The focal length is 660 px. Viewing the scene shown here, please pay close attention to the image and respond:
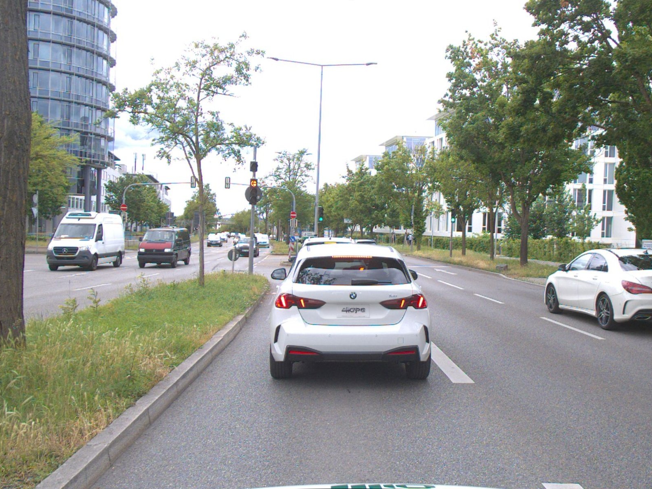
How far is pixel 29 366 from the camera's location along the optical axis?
5894 mm

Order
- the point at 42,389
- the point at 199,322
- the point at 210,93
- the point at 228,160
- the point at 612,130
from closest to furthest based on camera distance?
1. the point at 42,389
2. the point at 199,322
3. the point at 228,160
4. the point at 210,93
5. the point at 612,130

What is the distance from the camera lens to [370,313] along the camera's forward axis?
22.3 feet

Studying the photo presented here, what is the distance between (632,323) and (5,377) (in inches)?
375

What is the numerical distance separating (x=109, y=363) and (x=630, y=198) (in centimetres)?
3244

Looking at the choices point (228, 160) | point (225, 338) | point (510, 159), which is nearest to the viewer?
point (225, 338)

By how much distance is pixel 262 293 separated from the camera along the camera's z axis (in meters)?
17.4

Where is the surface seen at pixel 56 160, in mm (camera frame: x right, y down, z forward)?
(-21554, -6422, 53511)

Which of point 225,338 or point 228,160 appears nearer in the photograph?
point 225,338

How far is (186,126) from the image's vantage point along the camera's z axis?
14836 millimetres

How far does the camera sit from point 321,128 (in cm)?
3920

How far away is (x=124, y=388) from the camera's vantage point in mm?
5833

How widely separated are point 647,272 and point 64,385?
930 centimetres

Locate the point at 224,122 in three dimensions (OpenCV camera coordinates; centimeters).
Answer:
(-248, -284, 1618)

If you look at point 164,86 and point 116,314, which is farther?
point 164,86

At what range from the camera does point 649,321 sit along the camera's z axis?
10560mm

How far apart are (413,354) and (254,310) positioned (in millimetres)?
7407

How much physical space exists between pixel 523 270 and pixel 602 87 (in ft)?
38.3

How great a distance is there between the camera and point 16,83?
6588 mm

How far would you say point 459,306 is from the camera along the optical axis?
1556 centimetres

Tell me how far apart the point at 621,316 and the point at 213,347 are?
7.10 m

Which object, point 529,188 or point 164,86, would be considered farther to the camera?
point 529,188

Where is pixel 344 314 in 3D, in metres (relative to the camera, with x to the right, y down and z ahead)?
(0.19, 0.69, 6.83)
